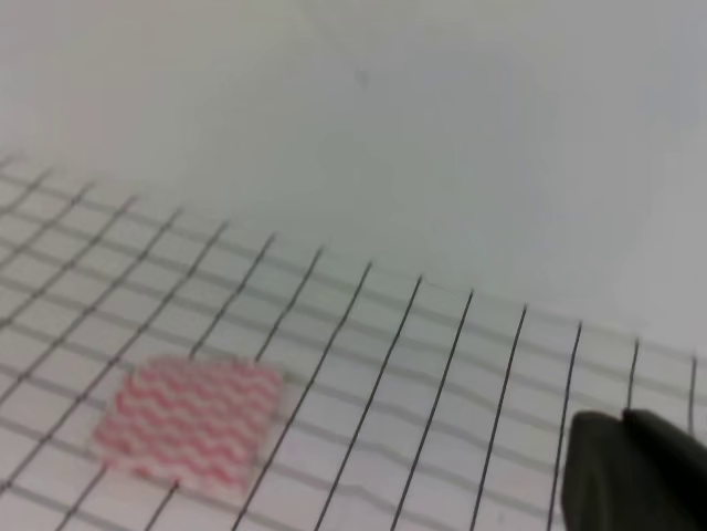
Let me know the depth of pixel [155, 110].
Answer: 0.592 m
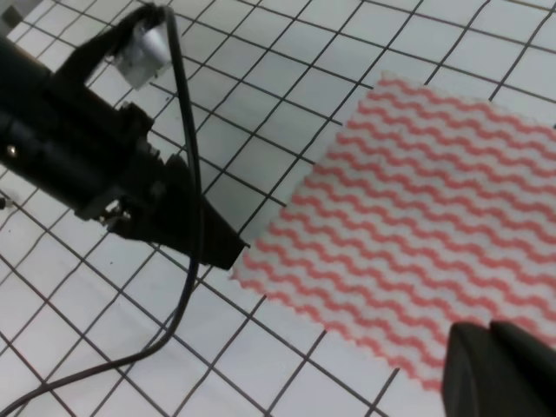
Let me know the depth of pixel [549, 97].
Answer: 0.370 m
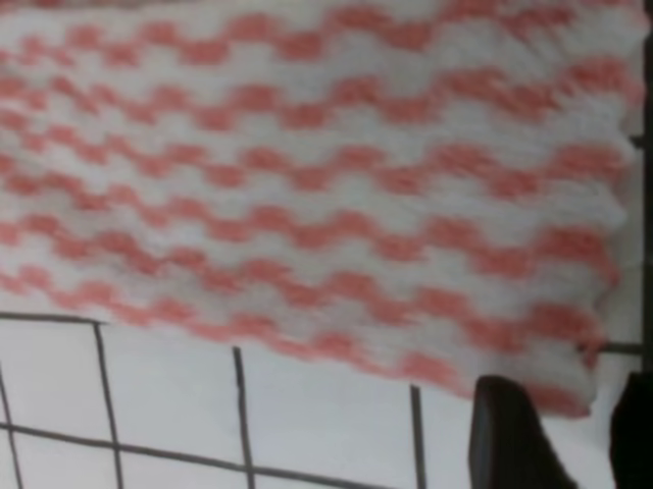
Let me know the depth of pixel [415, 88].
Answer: 0.133 m
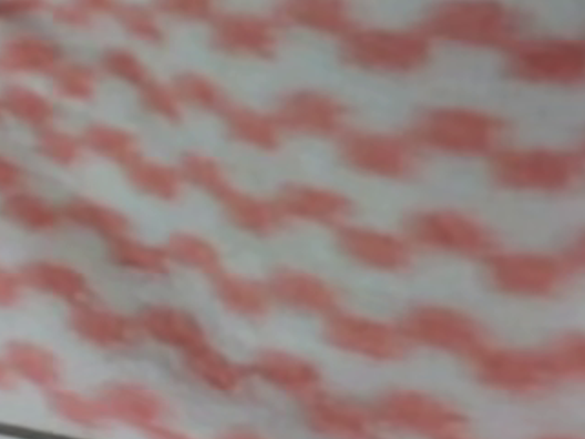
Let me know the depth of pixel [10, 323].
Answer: 0.192 m
